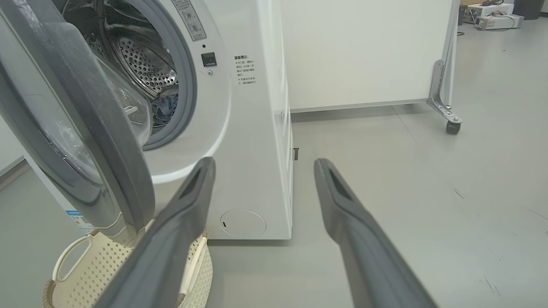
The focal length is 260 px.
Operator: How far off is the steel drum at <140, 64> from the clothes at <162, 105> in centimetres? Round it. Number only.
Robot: 28
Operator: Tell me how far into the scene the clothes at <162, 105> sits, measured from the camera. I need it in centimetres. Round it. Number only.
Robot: 62
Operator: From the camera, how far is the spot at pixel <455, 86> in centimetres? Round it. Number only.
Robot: 137
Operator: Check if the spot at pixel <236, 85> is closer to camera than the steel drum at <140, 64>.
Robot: Yes
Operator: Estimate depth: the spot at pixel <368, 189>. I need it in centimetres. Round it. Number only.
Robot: 82
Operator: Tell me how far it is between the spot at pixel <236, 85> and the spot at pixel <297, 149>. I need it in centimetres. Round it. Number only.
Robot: 66
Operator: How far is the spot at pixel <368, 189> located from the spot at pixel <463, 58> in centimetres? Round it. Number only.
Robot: 152
